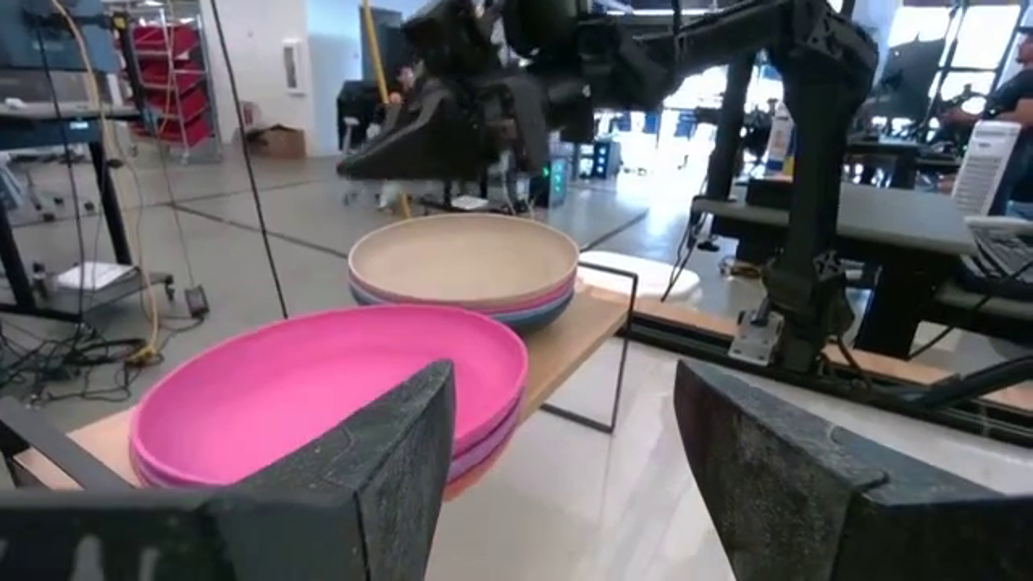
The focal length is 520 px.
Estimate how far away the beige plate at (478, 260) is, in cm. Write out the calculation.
Real span ~ 19.8 cm
Edge pixels: (351, 260), (577, 260)
Span in the image = 577 - 351 = 226 px
Distance from the camera = focal length * real span / span in the image = 520 * 19.8 / 226 = 45.6 cm
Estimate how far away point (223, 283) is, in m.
2.920
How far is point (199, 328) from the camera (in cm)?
243.7
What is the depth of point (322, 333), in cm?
33.4
